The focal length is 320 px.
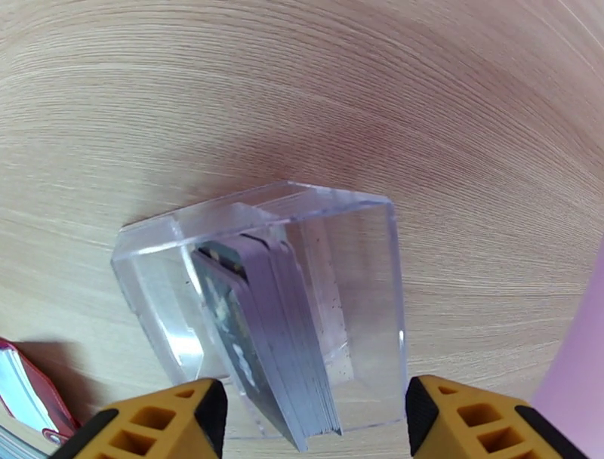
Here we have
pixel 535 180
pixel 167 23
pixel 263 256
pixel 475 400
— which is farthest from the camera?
pixel 535 180

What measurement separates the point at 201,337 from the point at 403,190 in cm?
13.5

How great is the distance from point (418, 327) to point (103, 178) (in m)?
0.200

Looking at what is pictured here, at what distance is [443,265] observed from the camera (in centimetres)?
17.8

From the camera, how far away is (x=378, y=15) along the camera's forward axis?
13.0 centimetres

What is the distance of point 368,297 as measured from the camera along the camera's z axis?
17.4cm

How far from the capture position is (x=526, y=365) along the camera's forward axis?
0.234 metres

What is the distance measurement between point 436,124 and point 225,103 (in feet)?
0.352

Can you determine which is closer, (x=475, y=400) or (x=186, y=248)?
(x=475, y=400)

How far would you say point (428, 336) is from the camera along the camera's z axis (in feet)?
0.629

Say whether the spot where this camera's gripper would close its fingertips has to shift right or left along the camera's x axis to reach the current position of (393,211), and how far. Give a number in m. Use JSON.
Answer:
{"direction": "right", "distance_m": 0.038}

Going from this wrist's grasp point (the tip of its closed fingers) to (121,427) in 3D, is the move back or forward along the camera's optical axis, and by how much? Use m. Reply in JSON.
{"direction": "back", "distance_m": 0.036}

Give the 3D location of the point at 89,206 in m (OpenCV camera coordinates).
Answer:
(-0.117, -0.016, 0.132)

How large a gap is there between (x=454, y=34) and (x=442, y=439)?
188 mm

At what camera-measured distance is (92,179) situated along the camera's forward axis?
12.9 cm

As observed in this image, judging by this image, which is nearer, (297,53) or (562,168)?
(297,53)

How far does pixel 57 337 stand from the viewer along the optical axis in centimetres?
14.7

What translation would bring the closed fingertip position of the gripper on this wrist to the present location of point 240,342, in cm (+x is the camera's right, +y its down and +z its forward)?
(-2.9, -1.1, 1.8)

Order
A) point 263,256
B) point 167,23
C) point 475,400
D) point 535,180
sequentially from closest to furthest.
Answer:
point 475,400, point 263,256, point 167,23, point 535,180

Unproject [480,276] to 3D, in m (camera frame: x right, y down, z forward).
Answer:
(0.108, 0.026, 0.187)

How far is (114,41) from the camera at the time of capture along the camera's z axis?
110 millimetres

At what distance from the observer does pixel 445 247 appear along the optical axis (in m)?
0.175

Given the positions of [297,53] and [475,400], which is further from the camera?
[297,53]

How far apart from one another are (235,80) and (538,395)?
0.423 m

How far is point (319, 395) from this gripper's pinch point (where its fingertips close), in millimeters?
21

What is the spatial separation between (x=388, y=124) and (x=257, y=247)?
0.316ft

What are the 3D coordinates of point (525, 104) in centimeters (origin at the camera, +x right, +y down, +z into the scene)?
(13.8, -8.7, 15.8)
